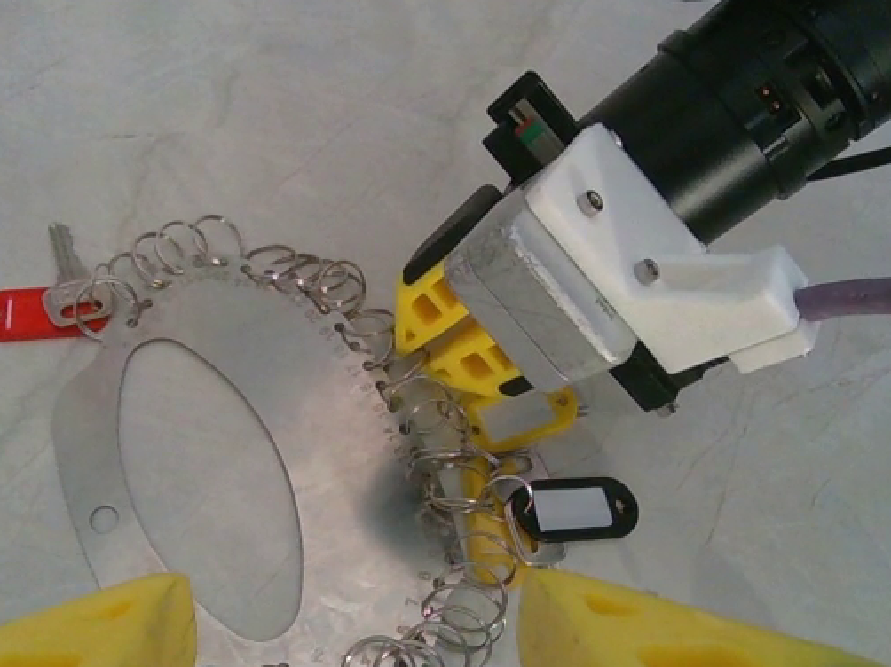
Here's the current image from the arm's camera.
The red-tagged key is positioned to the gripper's left.
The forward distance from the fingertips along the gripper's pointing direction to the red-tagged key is 17 centimeters.
